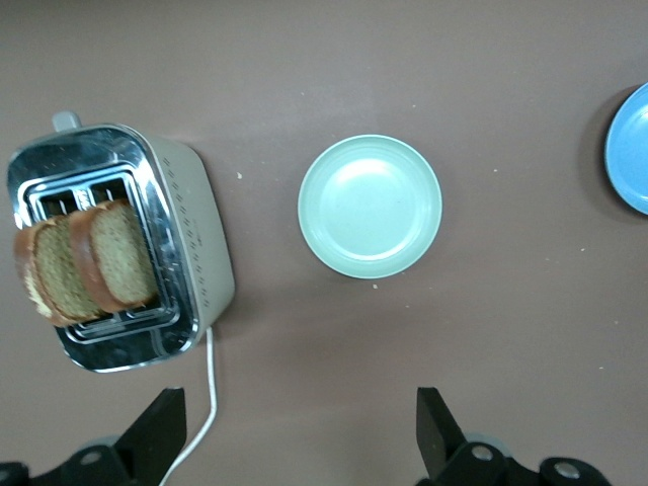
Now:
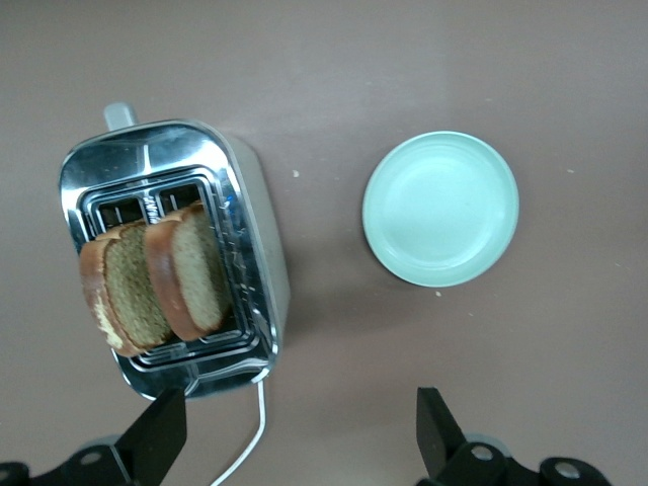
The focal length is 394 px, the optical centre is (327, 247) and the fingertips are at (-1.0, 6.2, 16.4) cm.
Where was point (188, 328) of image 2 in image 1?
[107, 299]
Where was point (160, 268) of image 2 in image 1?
[80, 247]
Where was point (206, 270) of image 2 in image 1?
[133, 254]
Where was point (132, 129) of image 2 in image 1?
[70, 131]
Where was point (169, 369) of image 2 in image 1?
[102, 341]
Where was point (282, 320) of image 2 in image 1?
[215, 304]
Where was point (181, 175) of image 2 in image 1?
[109, 171]
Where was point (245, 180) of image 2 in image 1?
[168, 177]
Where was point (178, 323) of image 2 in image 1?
[96, 294]
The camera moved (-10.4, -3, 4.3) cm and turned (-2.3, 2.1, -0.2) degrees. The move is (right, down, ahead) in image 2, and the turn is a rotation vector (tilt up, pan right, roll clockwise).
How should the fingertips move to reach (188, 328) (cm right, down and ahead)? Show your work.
Same point in image 1: (107, 299)
Lens distortion: small
With the camera's turn undone = (107, 299) rotated by (2.3, -2.1, 0.2) degrees = (89, 283)
Shift in x = 89 - 188 = -99 px
Pixels from centre = 89 - 327 = -238 px
Depth = (focal length * move right - pixels from centre * move ahead) / shift = (394 * (-10.4) - (-238) * 4.3) / (-99) = (-4097.6 - (-1023.4)) / (-99) = -3074.2 / (-99) = 31.1 cm
Right of the camera = (x - centre x) * depth / focal length = (188 - 327) * 31.1 / 394 = -11.0 cm
Down from the camera = (y - centre y) * depth / focal length = (328 - 247) * 31.1 / 394 = 6.4 cm
Offset = (right, down, depth) - fingertips = (-11.0, 6.4, 31.1) - (-1.0, 6.2, 16.4) = (-10.0, 0.2, 14.7) cm
Between the fingers? no
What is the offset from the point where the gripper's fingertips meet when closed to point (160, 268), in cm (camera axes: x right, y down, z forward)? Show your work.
Same point in image 1: (80, 247)
Lens distortion: small
With the camera's turn undone = (80, 247) rotated by (2.3, -2.1, 0.2) degrees = (59, 230)
Shift in x = 59 - 160 = -101 px
Pixels from centre = 59 - 327 = -268 px
Depth = (focal length * move right - pixels from centre * move ahead) / shift = (394 * (-10.4) - (-268) * 4.3) / (-101) = (-4097.6 - (-1152.4)) / (-101) = -2945.2 / (-101) = 29.2 cm
Right of the camera = (x - centre x) * depth / focal length = (160 - 327) * 29.2 / 394 = -12.4 cm
Down from the camera = (y - centre y) * depth / focal length = (268 - 247) * 29.2 / 394 = 1.6 cm
Offset = (right, down, depth) - fingertips = (-12.4, 1.6, 29.2) - (-1.0, 6.2, 16.4) = (-11.4, -4.6, 12.8) cm
Between the fingers? no
